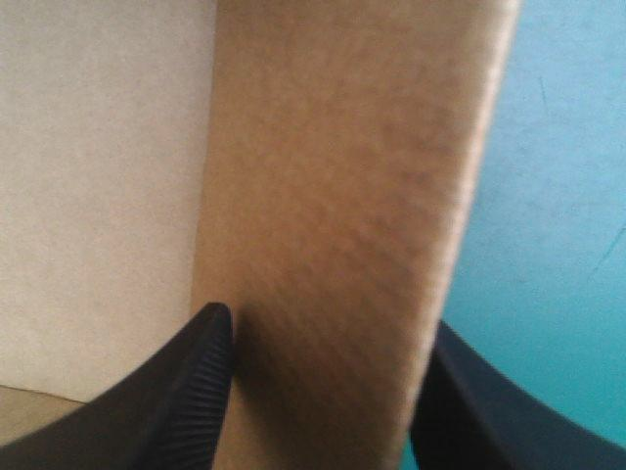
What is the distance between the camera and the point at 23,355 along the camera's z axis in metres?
0.197

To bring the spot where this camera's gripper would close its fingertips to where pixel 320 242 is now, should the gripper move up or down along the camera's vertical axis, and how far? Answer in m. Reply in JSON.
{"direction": "up", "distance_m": 0.026}

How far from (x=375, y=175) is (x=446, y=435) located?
4.9 cm

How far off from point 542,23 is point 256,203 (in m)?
0.103

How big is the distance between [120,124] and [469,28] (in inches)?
5.16

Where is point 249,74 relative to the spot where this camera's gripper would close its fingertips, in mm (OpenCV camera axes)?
(-17, -67, 1)

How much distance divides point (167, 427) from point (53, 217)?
0.428 feet

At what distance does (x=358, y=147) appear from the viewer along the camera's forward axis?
82 mm

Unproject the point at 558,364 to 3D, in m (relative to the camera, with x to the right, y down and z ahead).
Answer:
(0.091, 0.057, 0.181)

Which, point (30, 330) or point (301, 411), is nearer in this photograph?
point (301, 411)

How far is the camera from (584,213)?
16.3 cm

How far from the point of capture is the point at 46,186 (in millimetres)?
173

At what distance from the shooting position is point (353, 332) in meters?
0.084

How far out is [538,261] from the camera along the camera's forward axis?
0.556 ft

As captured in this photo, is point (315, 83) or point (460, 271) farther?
point (460, 271)

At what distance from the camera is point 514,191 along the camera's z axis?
16.3 centimetres

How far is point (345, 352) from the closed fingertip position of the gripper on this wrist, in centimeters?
3.7

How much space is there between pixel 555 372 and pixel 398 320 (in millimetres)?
138

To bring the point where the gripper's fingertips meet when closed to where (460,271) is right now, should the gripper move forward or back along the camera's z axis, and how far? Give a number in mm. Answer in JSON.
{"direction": "forward", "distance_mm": 50}

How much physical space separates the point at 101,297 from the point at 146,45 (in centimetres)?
9.4

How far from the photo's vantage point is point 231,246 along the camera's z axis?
0.135 meters

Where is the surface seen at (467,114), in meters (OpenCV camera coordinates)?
(0.021, -0.013, 0.066)

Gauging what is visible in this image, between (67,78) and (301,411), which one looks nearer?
(301,411)

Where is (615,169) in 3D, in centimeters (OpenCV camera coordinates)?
(9.8, -1.4, 15.8)

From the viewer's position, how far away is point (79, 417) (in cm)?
7.1
